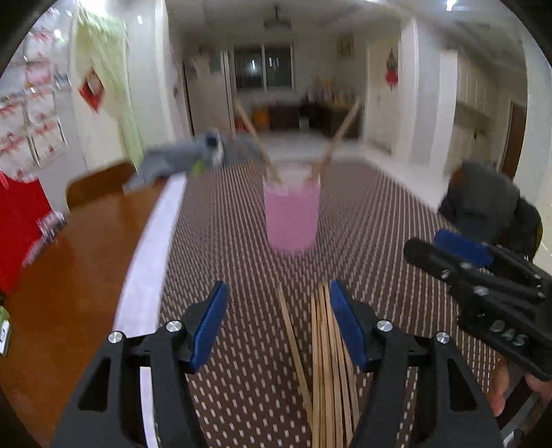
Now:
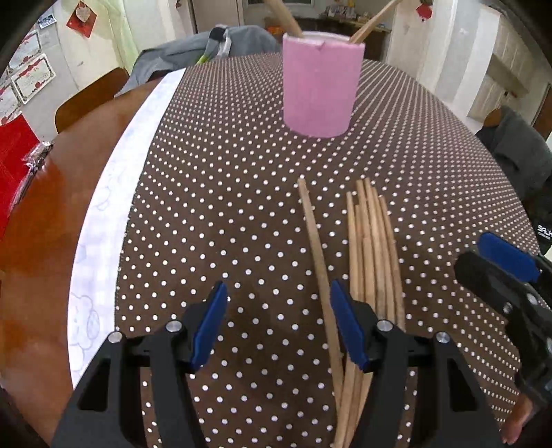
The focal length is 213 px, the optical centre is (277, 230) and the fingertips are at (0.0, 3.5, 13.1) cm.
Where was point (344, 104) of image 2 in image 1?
[309, 226]
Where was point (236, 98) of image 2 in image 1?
[231, 213]
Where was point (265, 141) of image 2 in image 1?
[254, 256]
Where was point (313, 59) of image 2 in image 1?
[283, 203]
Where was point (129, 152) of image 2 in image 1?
[150, 255]
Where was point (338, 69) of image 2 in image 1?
[301, 207]
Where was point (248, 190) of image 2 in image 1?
[244, 293]
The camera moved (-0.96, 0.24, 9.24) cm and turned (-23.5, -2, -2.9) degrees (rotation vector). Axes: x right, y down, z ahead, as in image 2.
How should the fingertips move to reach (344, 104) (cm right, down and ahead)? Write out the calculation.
In image 1: (309, 226)
Lens distortion: too large to triangulate
Depth ≈ 18.5 cm
Right of the camera ≈ 7.0 cm
Down from the camera ≈ -13.1 cm
Offset = (right, down, depth) − fingertips = (7.0, -13.1, 18.5) − (0.0, 3.5, 13.1) = (7.0, -16.6, 5.4) cm
Would closing now pinch that exact spot? no
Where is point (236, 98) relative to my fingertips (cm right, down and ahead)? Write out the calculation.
In image 1: (231, 213)
Lens distortion: too large to triangulate
Depth ≈ 26.0 cm
Right of the camera ≈ -6.0 cm
Down from the camera ≈ -19.2 cm
Offset = (right, down, depth) − fingertips = (-6.0, -19.2, 26.0) − (0.0, 3.5, 13.1) = (-6.0, -22.7, 12.9) cm
Would closing now pinch that exact spot? no
